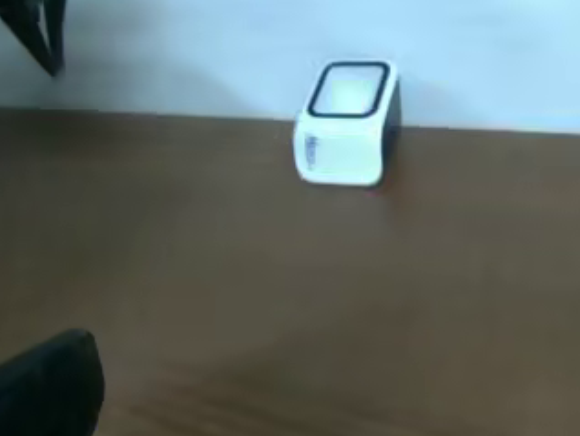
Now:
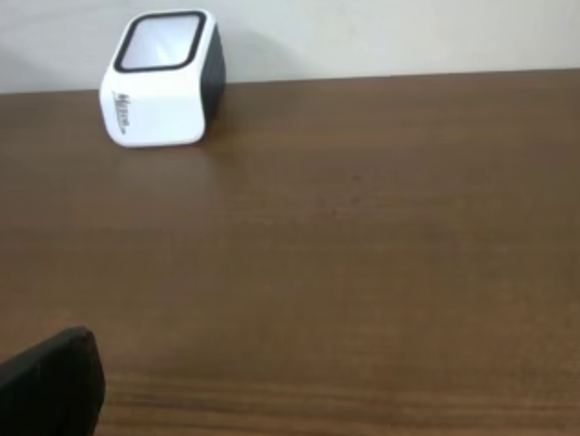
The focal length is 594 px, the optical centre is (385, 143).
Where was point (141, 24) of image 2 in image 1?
[332, 70]
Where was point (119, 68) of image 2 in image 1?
[311, 112]
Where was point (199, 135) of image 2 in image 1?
[376, 181]
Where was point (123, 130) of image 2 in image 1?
[309, 167]
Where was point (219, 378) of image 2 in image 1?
[392, 425]
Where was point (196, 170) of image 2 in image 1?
[371, 213]
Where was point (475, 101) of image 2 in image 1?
out of view
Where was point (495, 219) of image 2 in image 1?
out of view
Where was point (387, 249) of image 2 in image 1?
[550, 322]
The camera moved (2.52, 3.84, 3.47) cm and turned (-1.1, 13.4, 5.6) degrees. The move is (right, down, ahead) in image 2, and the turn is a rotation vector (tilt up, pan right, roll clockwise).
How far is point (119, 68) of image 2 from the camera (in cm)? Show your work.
Same point in image 1: (311, 112)
Lens distortion: small
With the camera's turn undone = (311, 112) rotated by (1.1, -13.4, -5.6) degrees = (159, 113)
Shift in y = 113 − 68 = 45 px
Pixels from centre = 113 − 143 = -30 px
Depth = (focal length × move down − pixels from centre × move ahead) ÷ shift = (594 × 3.84 − (-30) × 3.47) ÷ 45 = (2280.96 − (-104.1)) ÷ 45 = 2385.06 ÷ 45 = 53.0 cm
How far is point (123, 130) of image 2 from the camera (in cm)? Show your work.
Same point in image 1: (309, 167)
Lens distortion: small
With the camera's turn undone = (309, 167) rotated by (1.1, -13.4, -5.6) degrees = (163, 171)
Shift in y = 171 − 130 = 41 px
Pixels from centre = 171 − 143 = 28 px
Depth = (focal length × move down − pixels from centre × move ahead) ÷ shift = (594 × 3.84 − 28 × 3.47) ÷ 41 = (2280.96 − 97.16) ÷ 41 = 2183.8 ÷ 41 = 53.3 cm
